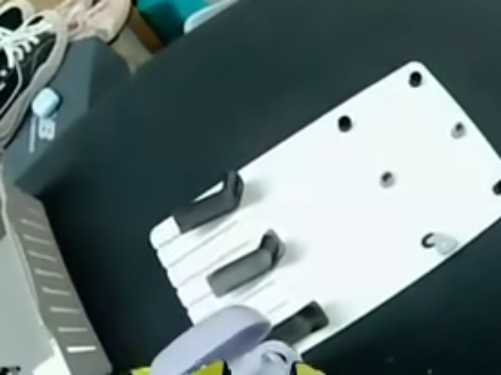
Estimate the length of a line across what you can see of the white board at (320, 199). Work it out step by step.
Real size: about 15.8 cm
Endpoints: (283, 143), (386, 299)
Size in pixels = sqrt((386 - 283)^2 + (299 - 143)^2) = 187 px
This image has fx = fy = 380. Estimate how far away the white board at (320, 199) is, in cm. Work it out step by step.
Distance from the camera = focal length * real size / size in pixels = 380 * 15.8 / 187 = 32.1 cm
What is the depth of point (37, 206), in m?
0.382
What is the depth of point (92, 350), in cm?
32.5
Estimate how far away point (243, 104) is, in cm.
35.6
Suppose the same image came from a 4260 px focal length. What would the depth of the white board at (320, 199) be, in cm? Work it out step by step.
Distance from the camera = focal length * real size / size in pixels = 4260 * 15.8 / 187 = 359.9 cm
